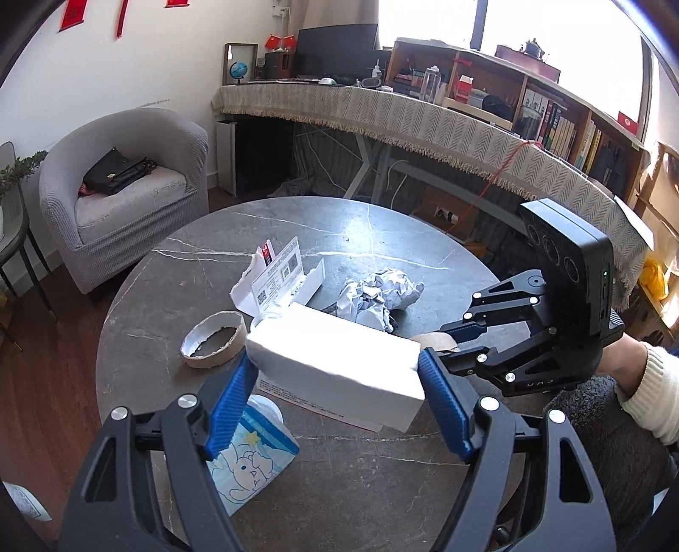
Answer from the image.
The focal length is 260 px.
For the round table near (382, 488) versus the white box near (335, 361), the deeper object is the round table.
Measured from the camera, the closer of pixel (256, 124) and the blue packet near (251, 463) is the blue packet near (251, 463).
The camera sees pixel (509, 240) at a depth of 1006 mm.
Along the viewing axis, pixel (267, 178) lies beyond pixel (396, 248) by 1232 mm.
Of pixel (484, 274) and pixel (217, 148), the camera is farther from pixel (217, 148).
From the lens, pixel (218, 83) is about 1121 mm away.
